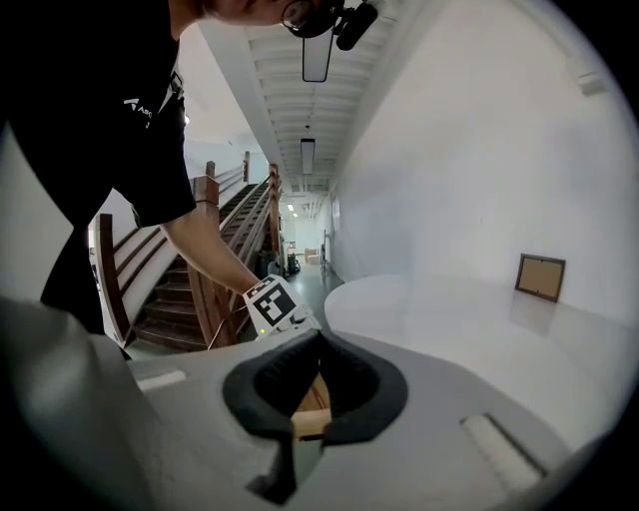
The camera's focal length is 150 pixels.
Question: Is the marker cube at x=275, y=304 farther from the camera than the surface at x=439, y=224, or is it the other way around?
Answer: the surface at x=439, y=224

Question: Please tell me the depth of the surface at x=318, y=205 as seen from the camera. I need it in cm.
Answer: 464 cm

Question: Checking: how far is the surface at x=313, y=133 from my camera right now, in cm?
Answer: 252 cm

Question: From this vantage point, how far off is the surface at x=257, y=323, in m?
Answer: 0.20 m

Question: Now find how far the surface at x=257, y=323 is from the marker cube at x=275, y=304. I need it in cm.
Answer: 4 cm

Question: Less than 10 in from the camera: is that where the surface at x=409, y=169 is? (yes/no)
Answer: no

